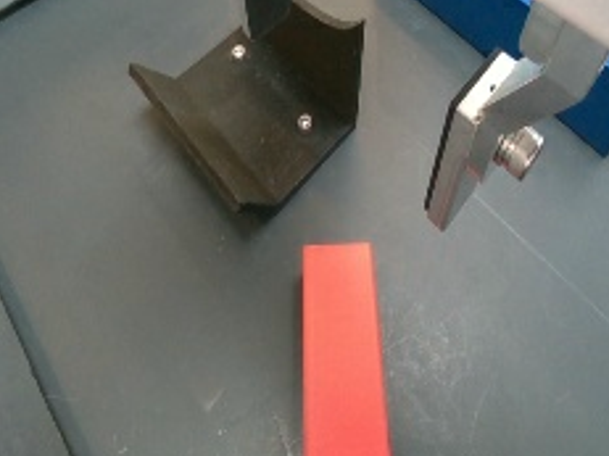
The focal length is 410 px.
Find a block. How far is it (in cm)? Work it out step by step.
Position in the image: (346, 452)
Opposite edges: (303, 381), (382, 377)
Span in pixels = √((382 − 303)² + (381 − 377)²) = 79 px
Physical span ≈ 3.9 cm
Depth = focal length × physical span / span in pixels = 410 × 3.9 / 79 = 20.2 cm
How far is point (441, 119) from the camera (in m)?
0.309
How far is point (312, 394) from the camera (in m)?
0.201
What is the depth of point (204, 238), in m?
0.265
